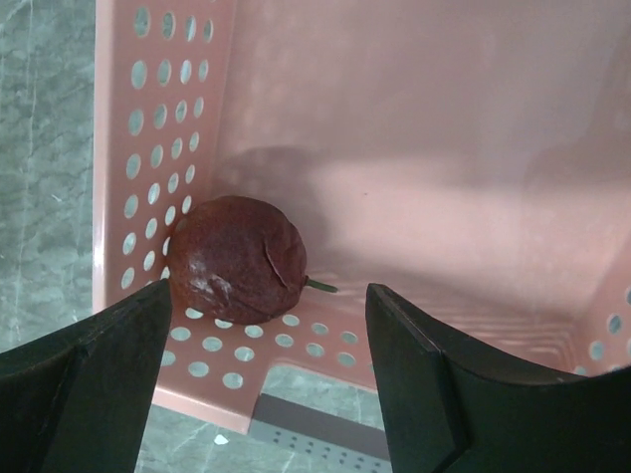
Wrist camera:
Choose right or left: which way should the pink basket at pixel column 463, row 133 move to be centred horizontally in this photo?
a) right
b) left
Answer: b) left
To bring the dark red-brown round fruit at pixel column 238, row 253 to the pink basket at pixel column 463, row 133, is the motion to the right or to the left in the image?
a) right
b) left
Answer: a) right
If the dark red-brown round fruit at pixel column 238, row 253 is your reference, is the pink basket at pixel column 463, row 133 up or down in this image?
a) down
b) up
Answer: b) up
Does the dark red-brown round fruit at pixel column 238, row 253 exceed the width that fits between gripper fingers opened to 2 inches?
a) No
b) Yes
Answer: b) Yes
